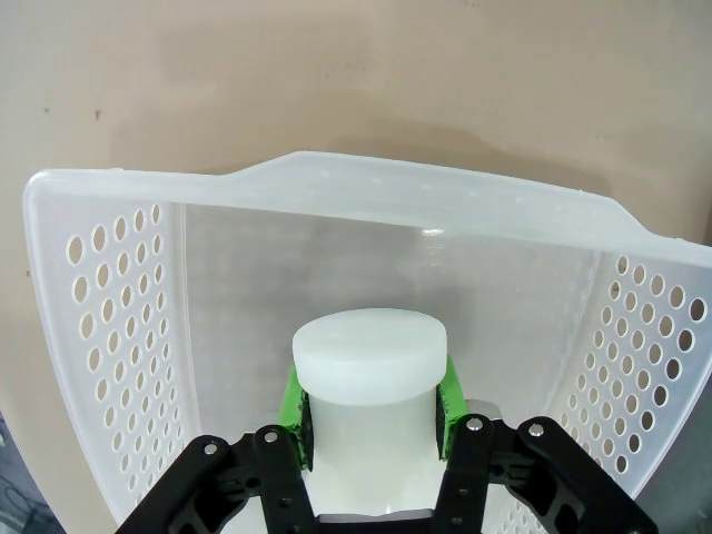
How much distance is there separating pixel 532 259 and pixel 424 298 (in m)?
0.049

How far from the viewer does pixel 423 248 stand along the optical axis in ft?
0.511

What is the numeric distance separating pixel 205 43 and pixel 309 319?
4.62 inches

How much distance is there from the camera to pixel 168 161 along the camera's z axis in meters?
0.142

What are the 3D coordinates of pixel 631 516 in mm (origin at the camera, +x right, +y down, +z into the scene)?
(63, 56, 64)

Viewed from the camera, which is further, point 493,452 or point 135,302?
point 135,302

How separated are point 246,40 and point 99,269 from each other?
93 millimetres

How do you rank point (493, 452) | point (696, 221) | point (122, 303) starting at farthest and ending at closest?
point (696, 221) → point (122, 303) → point (493, 452)

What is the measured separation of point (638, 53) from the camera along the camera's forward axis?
0.125 m

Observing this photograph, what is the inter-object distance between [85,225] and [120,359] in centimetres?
5.1

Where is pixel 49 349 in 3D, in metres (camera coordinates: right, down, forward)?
(-0.084, 0.021, 0.087)

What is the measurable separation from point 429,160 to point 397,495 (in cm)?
11.8

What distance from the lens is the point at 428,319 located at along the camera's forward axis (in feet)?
0.443

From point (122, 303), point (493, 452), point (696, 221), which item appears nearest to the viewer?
point (493, 452)

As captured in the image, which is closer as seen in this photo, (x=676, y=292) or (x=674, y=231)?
(x=676, y=292)

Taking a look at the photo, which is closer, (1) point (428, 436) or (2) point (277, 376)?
(1) point (428, 436)

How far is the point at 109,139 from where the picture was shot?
0.137 metres

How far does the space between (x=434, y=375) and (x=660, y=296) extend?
9.4 centimetres

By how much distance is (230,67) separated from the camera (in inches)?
5.09

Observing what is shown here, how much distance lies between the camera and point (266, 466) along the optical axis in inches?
3.64

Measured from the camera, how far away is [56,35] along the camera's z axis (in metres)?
0.117

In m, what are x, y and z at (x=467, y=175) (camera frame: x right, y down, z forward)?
(0.021, -0.018, 0.073)

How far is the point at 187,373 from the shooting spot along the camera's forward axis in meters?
0.173
